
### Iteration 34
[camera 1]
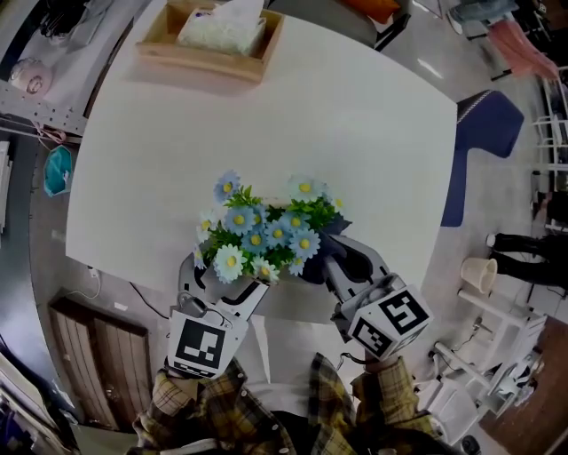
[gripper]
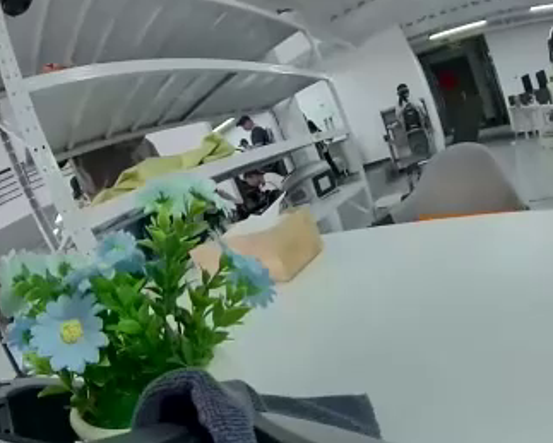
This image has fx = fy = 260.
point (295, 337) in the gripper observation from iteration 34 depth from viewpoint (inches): 9.1
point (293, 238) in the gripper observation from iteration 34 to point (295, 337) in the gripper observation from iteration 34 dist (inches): 7.0

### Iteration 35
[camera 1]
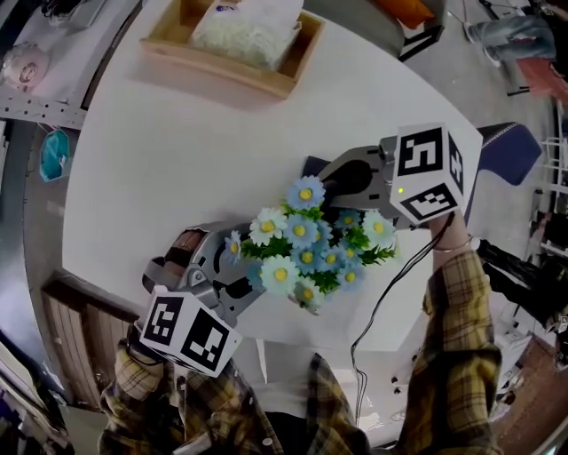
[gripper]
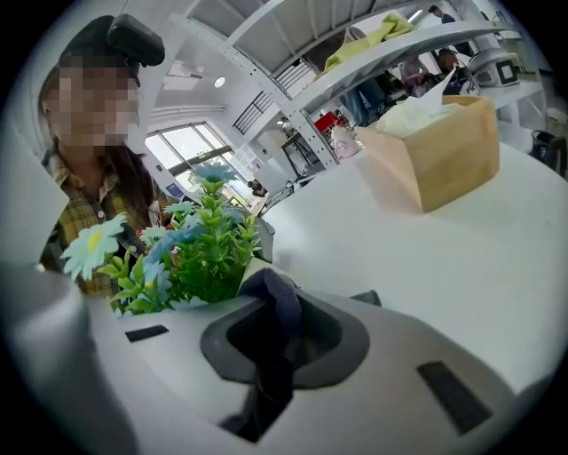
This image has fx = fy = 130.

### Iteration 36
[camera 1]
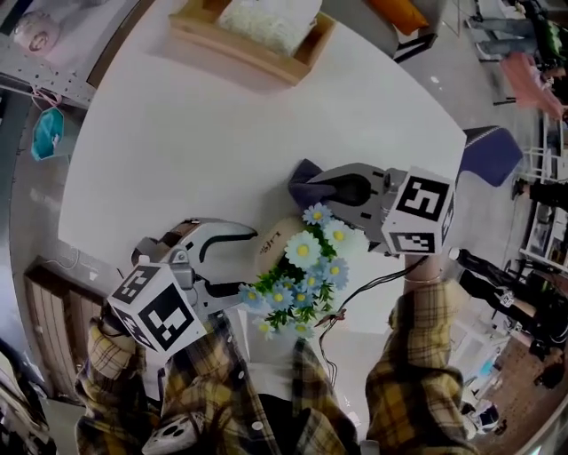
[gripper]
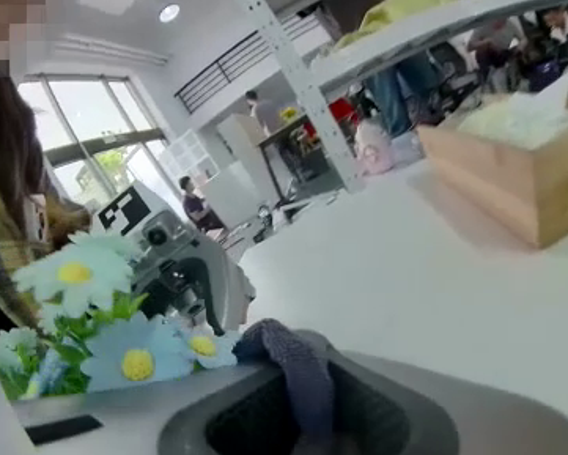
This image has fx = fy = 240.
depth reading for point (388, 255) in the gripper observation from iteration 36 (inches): 9.5
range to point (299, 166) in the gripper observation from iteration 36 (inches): 131.0
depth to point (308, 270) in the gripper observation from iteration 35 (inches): 6.8
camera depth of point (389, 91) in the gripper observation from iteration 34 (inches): 189.5
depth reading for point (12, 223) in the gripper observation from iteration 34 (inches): 167.2
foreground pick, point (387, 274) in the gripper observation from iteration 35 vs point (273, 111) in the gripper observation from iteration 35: point (387, 274) in the gripper observation from iteration 35
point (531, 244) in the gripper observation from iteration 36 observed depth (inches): 5.0
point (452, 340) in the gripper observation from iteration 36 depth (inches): 4.8
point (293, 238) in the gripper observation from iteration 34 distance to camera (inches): 15.2
